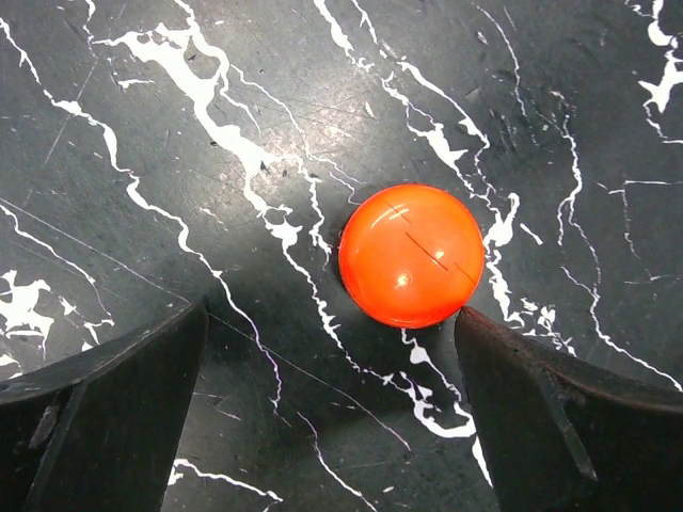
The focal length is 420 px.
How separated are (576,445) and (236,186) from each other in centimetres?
12.3

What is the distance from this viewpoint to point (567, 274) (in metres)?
0.163

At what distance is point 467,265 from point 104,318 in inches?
5.08

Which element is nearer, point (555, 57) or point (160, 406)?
point (160, 406)

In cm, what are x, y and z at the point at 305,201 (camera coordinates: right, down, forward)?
(-1.0, -2.1, 15.1)

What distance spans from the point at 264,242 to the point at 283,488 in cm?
9.8

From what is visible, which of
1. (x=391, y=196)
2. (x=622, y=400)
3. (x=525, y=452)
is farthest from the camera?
(x=391, y=196)

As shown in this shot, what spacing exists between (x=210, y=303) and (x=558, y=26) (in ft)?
0.533

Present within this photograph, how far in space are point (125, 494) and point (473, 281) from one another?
0.112 meters

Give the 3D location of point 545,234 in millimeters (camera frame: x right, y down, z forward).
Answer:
(82, -9, 160)

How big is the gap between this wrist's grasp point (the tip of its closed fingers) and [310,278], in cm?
1.5

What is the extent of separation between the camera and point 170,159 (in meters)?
0.146

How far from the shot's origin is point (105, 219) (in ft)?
0.480

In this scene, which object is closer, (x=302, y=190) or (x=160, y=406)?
(x=160, y=406)

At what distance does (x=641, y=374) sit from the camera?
17.2 centimetres

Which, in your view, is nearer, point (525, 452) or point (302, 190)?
point (525, 452)

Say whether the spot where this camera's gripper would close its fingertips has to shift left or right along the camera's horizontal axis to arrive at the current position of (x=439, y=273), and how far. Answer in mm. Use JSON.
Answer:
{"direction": "right", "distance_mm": 35}

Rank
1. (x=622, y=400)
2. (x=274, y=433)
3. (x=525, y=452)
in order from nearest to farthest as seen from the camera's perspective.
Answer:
(x=622, y=400) → (x=525, y=452) → (x=274, y=433)

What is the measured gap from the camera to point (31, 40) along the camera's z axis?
137 mm

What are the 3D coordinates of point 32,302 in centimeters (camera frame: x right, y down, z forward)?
(-10.8, 1.6, 14.8)

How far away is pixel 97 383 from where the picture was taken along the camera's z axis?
8.1 centimetres

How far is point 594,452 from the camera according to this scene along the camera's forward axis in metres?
0.069

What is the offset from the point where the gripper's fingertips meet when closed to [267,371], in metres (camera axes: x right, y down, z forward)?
(-0.023, 0.024, 0.009)

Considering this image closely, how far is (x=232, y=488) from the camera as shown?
0.536ft

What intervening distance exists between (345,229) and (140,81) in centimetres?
8.6

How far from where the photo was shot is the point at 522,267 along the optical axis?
161mm

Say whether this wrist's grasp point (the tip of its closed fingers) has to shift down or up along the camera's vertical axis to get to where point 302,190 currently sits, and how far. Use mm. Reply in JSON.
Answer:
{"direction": "up", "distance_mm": 43}
